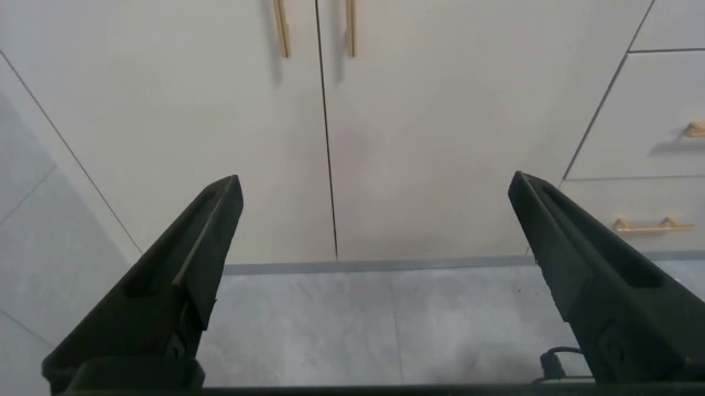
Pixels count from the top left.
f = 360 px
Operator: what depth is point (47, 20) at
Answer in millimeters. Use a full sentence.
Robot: Looking through the camera, point (47, 20) is about 425 millimeters away.
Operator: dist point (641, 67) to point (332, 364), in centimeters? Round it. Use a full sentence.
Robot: The estimated distance from point (332, 364) to point (641, 67) is 71 centimeters.
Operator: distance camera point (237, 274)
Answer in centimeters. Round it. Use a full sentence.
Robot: The z-distance from the camera to point (237, 274) is 88 centimeters.
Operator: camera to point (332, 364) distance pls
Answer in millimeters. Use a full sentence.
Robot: The distance from the camera to point (332, 364) is 724 millimeters.
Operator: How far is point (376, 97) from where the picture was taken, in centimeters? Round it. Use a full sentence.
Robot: The distance from the camera to point (376, 97) is 50 centimeters.
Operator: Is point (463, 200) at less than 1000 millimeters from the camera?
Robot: yes
